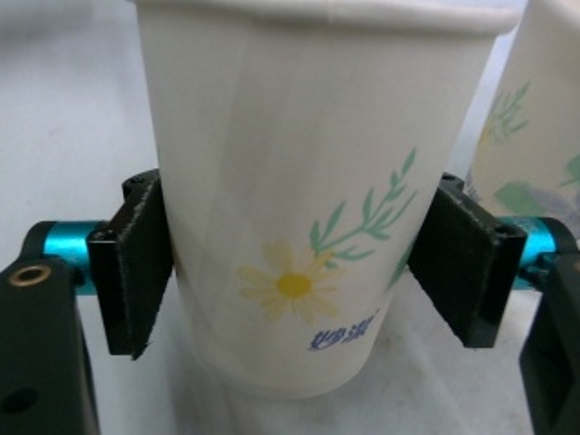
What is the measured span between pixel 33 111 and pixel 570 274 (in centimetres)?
22.4

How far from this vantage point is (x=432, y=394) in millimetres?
112

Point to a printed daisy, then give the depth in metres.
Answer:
[290,283], 0.070 metres

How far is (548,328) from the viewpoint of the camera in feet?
0.231

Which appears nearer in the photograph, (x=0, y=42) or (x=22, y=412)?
(x=22, y=412)

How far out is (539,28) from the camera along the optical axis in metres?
0.088

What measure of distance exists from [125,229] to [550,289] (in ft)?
0.244

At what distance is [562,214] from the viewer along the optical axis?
0.102 meters

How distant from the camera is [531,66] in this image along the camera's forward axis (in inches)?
3.65

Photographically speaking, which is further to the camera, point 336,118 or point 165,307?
point 165,307

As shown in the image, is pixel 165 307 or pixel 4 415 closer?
pixel 4 415

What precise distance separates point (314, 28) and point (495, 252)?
50 mm

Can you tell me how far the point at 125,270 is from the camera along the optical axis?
70mm

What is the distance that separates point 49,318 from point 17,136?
165mm

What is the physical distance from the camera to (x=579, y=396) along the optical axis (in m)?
0.056

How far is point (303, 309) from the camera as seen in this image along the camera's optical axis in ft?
0.239

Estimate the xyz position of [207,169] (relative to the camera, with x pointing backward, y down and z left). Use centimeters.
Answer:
(-6.4, -0.8, 1.4)

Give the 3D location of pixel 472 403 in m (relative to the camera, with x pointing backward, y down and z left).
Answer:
(-0.110, 0.050, -0.049)
